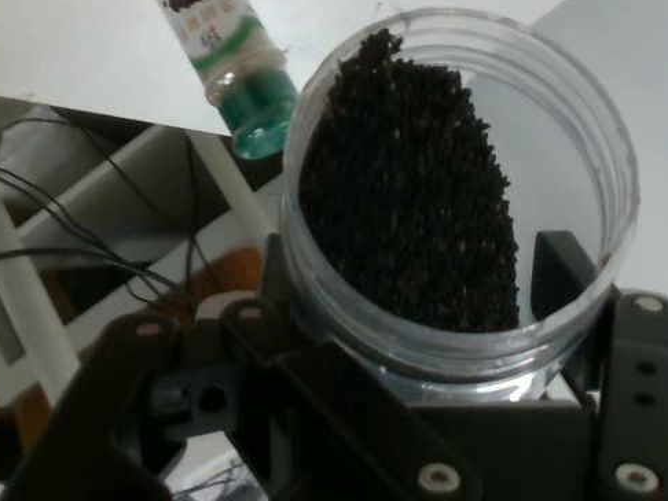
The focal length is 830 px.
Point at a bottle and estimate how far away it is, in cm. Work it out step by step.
Position in the image: (237, 61)
Edges: (188, 56), (257, 19)
Size in the image = sqrt((257 - 188)^2 + (56 - 19)^2) = 78 px
Physical size ≈ 3.3 cm
Distance = focal length * physical size / size in the image = 830 * 3.3 / 78 = 35.1 cm
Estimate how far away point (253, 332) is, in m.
0.136
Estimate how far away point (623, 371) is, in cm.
11.8
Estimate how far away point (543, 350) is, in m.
0.147
